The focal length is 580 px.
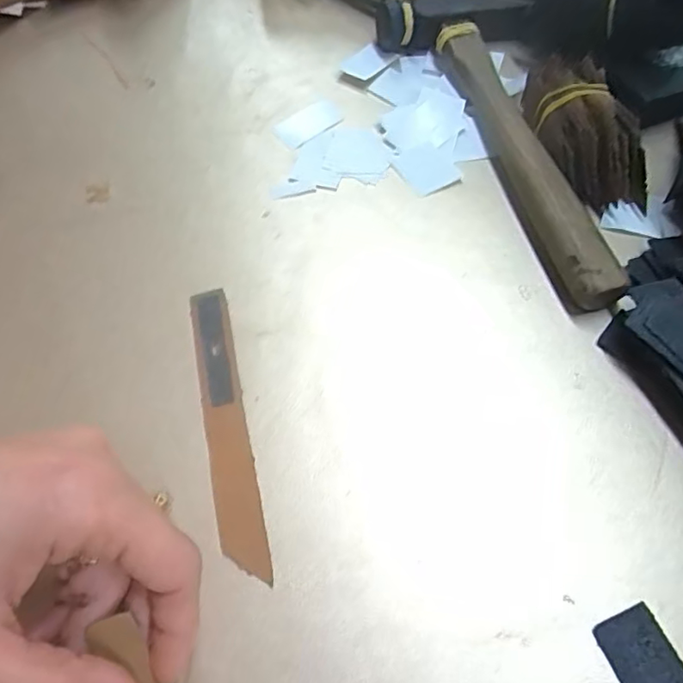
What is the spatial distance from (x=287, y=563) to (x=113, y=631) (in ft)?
0.201

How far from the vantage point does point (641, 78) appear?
0.304 meters

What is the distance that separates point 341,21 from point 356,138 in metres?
0.097

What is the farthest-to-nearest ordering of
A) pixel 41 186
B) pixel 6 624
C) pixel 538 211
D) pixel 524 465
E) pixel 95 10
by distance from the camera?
pixel 95 10 > pixel 41 186 > pixel 538 211 > pixel 524 465 > pixel 6 624

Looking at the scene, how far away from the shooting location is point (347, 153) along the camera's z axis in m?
0.306

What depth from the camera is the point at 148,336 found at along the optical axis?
10.21 inches

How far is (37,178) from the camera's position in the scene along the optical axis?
0.298 metres

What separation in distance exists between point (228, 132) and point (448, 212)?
0.130m

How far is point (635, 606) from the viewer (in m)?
0.204

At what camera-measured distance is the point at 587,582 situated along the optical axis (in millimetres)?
208

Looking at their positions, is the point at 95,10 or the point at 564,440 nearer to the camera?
the point at 564,440

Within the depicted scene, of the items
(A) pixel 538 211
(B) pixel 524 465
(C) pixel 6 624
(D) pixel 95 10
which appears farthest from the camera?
(D) pixel 95 10

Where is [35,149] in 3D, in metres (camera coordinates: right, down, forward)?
(-0.164, -0.103, 0.308)

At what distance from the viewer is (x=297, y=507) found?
0.221 meters

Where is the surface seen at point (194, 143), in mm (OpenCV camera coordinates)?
(-80, -108, 315)

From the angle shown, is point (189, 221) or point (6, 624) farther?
point (189, 221)

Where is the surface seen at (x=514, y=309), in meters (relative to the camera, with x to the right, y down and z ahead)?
(0.078, -0.015, 0.261)

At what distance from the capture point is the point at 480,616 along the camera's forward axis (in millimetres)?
203

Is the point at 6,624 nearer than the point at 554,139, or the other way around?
the point at 6,624

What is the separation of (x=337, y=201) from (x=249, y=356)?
0.097 meters

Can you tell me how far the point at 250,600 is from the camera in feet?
0.680

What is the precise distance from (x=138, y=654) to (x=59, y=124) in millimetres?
273

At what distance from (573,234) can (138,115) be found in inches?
9.48
